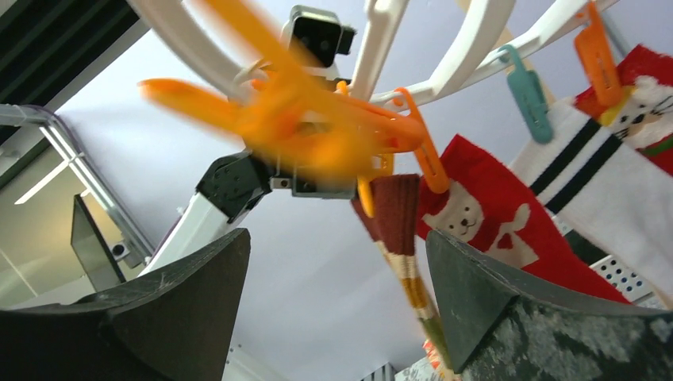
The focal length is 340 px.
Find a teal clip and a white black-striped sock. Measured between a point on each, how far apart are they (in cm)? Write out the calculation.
Teal clip: at (528, 95), depth ≈ 25.0 cm
White black-striped sock: at (586, 175), depth ≈ 24.2 cm
Offset across the image ≈ 7.0 cm
Depth offset = 25.0 - 24.2 = 0.8 cm
Total distance = sqrt(offset across the image^2 + depth offset^2) = sqrt(7.0^2 + 0.8^2) = 7.0 cm
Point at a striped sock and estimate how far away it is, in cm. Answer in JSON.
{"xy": [401, 238], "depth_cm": 17.3}
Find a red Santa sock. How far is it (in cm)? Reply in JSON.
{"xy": [476, 214], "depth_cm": 23.3}
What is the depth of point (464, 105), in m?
0.69
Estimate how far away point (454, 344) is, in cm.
11.4
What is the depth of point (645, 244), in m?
0.23
